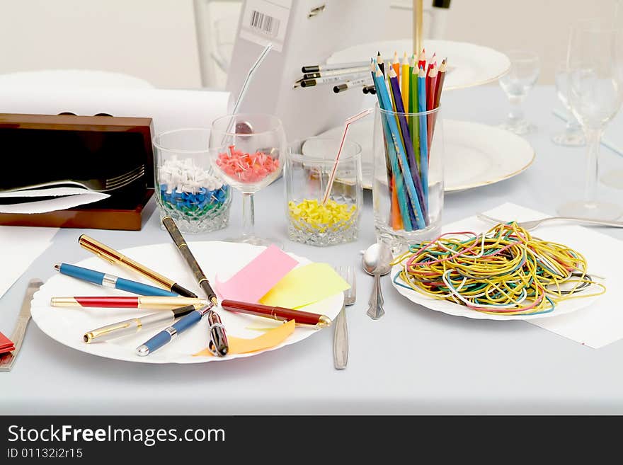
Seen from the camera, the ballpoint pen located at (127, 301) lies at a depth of 975 mm.
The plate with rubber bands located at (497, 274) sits 1006 mm from the camera.
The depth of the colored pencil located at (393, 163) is 1079 mm.
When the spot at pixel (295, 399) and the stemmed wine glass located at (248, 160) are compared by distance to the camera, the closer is the spot at pixel (295, 399).
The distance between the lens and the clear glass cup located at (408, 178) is 1079 mm.
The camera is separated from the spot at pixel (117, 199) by 1221 mm.
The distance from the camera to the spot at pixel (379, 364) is 944 mm.
